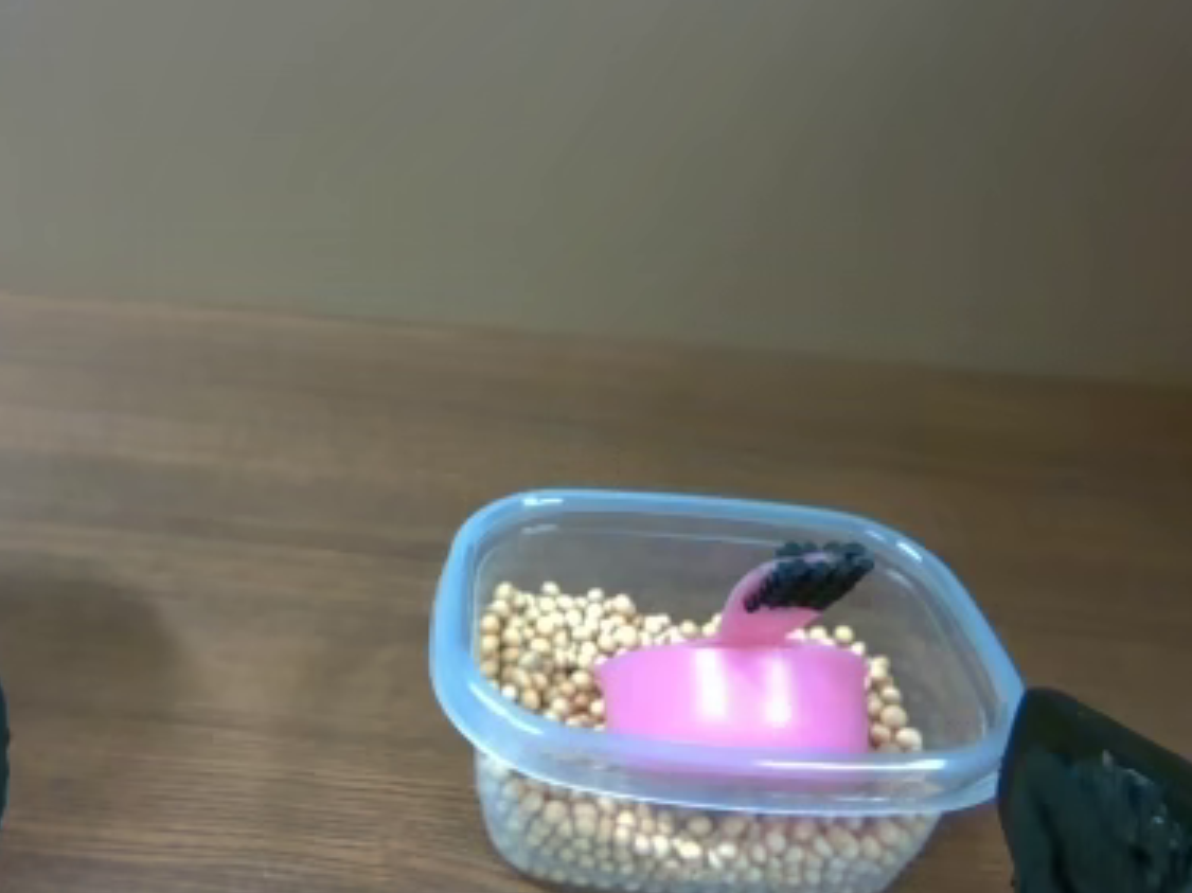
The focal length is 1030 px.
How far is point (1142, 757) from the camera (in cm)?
7.7
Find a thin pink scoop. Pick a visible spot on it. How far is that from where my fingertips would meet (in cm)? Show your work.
Where the fingertips would meet: at (505, 735), depth ≈ 9.5 cm
Thin pink scoop: at (748, 691), depth ≈ 25.8 cm
Forward = object depth - fingertip depth = 25.8 - 9.5 = 16.3 cm
Right of the fingertips ≈ 6.1 cm
Down from the fingertips ≈ 4.9 cm
Total distance = √(forward² + right² + down²) = √(16.3² + 6.1² + 4.9²) = 18.1 cm
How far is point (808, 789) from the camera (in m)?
0.244
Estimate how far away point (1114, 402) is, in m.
0.629
